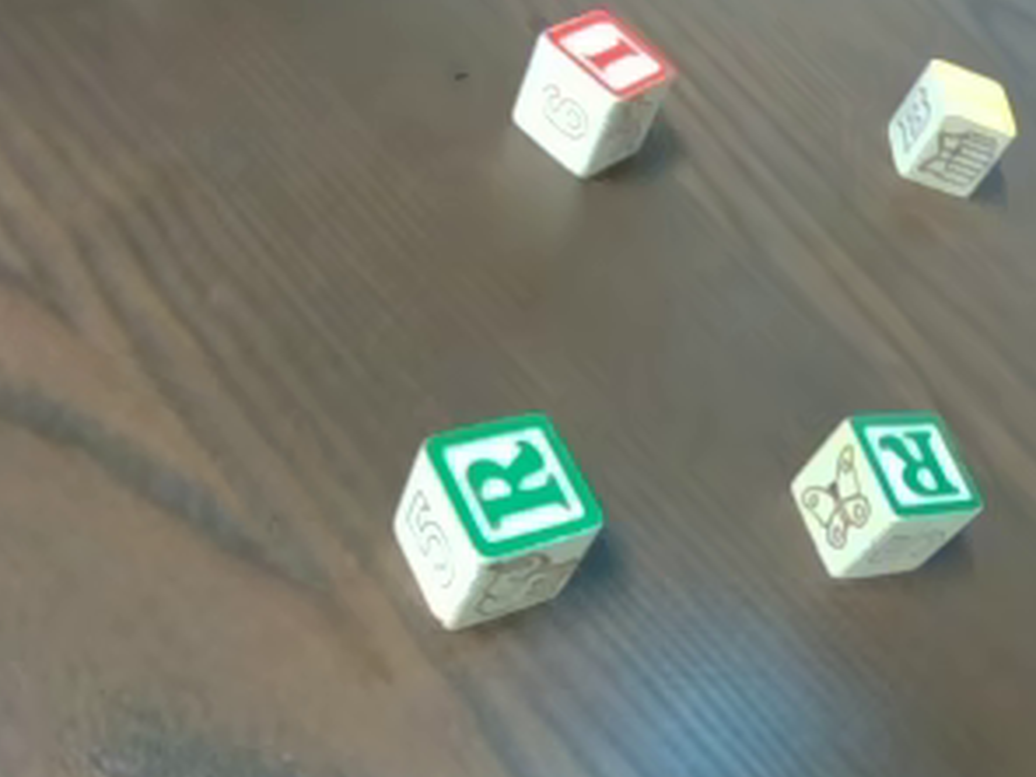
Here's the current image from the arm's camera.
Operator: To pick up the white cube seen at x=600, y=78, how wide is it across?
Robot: 3.9 cm, roughly.
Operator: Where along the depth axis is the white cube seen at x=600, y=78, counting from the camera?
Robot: I'd estimate 31.0 cm.
